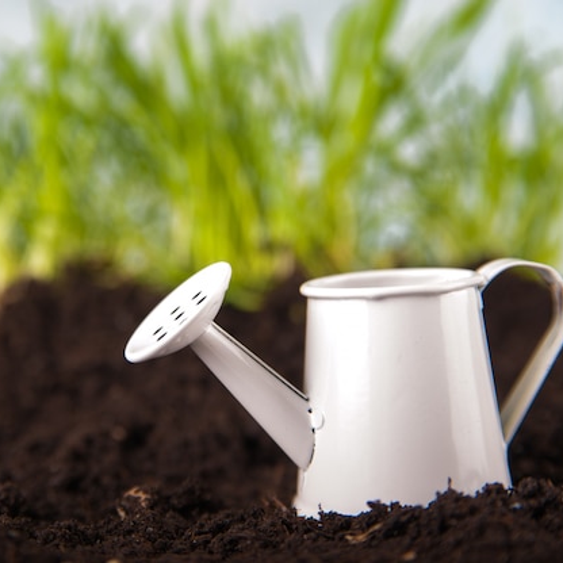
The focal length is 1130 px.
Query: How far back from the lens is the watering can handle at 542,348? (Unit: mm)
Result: Approximately 278 mm.
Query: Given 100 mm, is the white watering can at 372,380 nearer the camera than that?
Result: no
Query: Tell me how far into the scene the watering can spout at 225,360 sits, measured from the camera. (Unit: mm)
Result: Looks like 257 mm.
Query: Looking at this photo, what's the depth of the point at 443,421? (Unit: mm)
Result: Maybe 249 mm.
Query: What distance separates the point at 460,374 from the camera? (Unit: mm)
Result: Maybe 251 mm.
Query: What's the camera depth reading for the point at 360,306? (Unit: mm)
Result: The camera is 251 mm from the point at 360,306.
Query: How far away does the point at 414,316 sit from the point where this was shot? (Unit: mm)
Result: It's about 249 mm away.
